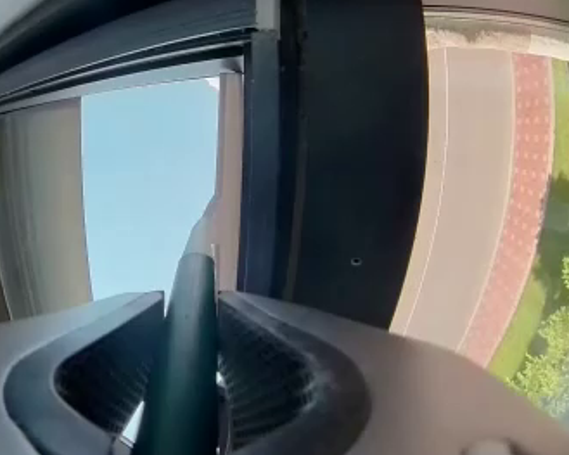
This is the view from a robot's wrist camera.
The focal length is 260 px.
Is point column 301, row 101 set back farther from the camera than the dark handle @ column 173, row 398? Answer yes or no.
Yes
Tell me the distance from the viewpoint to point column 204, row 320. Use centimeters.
Approx. 10.9 cm
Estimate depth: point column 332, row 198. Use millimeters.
Approx. 153 mm
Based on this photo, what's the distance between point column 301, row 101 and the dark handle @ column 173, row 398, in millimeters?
Approx. 144 mm
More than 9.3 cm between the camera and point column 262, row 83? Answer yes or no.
Yes
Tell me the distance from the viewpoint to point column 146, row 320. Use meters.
Approx. 0.093 m
